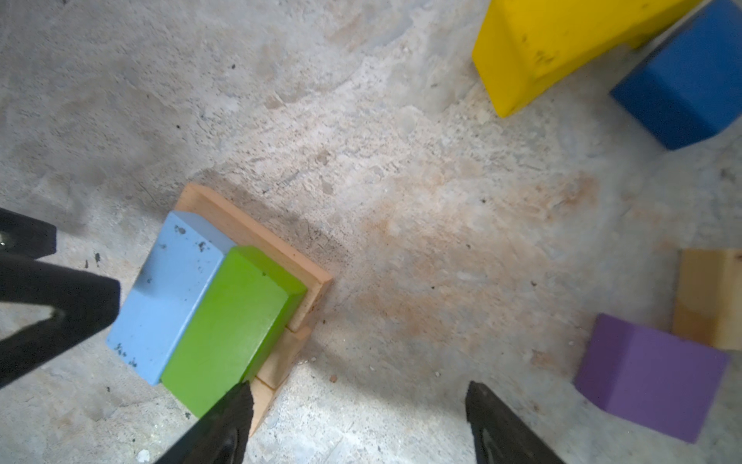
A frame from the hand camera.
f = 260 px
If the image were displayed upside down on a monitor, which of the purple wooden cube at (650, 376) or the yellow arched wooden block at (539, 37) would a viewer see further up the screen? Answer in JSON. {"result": "the purple wooden cube"}
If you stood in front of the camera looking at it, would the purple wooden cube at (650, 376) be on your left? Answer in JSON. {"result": "yes"}
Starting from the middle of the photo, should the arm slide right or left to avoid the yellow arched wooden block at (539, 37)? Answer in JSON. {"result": "left"}
